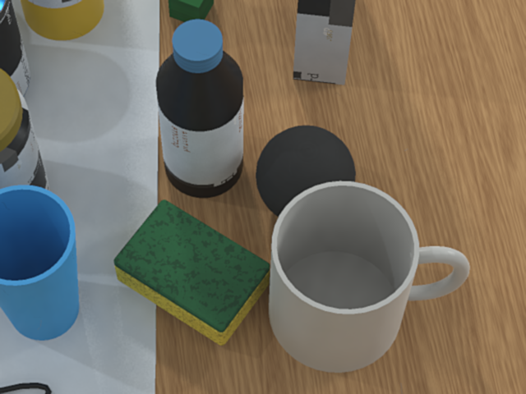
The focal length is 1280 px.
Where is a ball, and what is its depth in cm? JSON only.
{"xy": [301, 164], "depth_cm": 82.3}
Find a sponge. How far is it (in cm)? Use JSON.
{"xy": [192, 272], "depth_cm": 82.3}
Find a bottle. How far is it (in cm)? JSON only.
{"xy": [200, 112], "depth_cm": 78.9}
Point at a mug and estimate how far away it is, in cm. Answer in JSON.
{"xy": [348, 270], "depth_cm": 85.5}
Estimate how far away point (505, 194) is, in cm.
88.9
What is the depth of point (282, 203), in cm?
83.3
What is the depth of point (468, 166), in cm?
89.9
